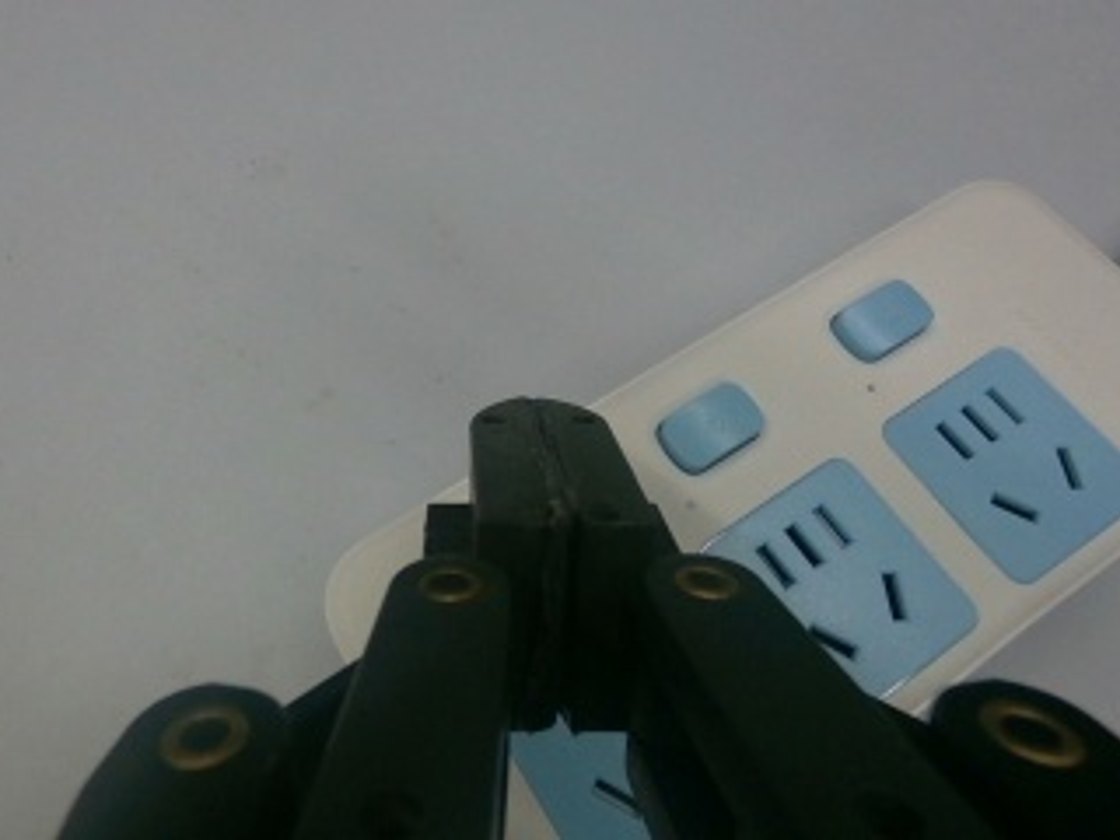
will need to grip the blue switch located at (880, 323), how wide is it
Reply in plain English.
Roughly 1.1 cm.

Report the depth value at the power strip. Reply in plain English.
13.4 cm.

